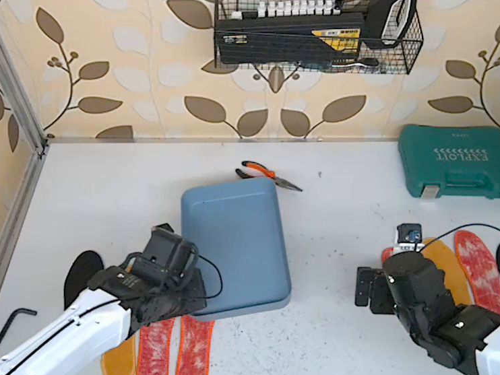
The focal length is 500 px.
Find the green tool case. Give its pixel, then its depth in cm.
(438, 161), 112.9 cm
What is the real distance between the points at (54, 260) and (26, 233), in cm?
11.0
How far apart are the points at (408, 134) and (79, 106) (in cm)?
79.5
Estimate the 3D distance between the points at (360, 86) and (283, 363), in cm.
63.9
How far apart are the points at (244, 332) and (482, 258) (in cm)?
50.7
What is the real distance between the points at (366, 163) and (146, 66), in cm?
55.3
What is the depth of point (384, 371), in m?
0.876
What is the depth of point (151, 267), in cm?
66.1
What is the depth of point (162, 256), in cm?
66.3
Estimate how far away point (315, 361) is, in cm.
88.8
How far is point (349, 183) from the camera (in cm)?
114.3
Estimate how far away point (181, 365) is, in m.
0.874
